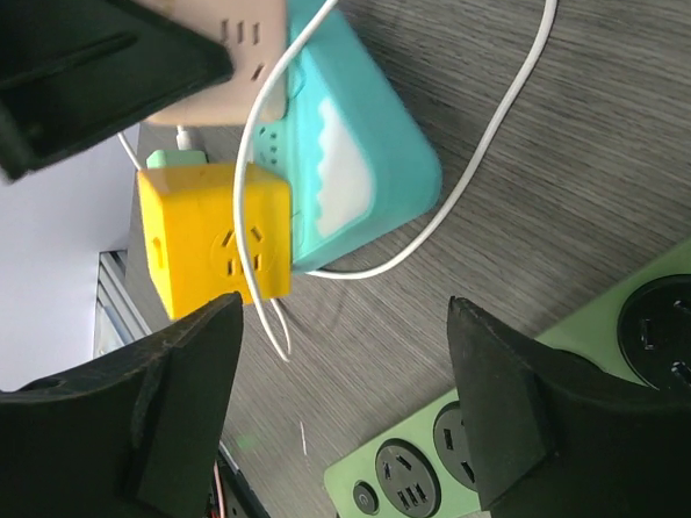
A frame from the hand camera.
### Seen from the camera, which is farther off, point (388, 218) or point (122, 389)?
point (388, 218)

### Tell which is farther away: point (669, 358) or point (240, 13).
point (240, 13)

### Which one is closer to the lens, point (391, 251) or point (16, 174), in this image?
point (16, 174)

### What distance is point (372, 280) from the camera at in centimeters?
24.6

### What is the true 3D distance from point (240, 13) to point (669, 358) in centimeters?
18.4

